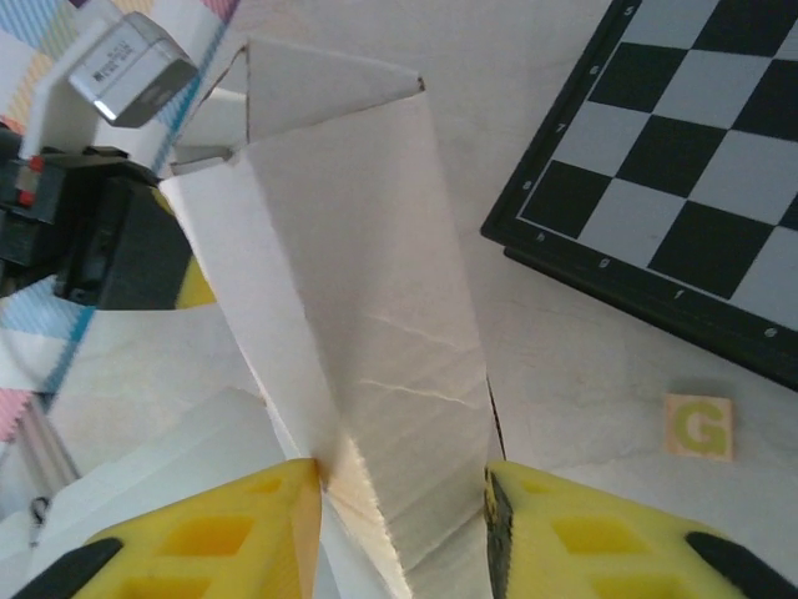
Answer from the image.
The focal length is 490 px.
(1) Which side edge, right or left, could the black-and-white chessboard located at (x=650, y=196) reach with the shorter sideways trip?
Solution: Right.
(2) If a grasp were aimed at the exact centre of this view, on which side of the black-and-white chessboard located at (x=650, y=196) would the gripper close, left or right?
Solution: Left.
